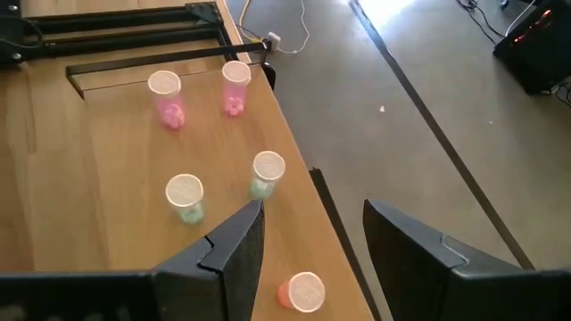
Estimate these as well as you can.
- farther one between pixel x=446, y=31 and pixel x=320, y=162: pixel x=446, y=31
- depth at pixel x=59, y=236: 1.2 ft
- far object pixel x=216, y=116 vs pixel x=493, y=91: pixel x=493, y=91
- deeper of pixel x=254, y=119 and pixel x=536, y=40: pixel x=536, y=40
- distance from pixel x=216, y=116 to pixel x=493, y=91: 7.6 ft
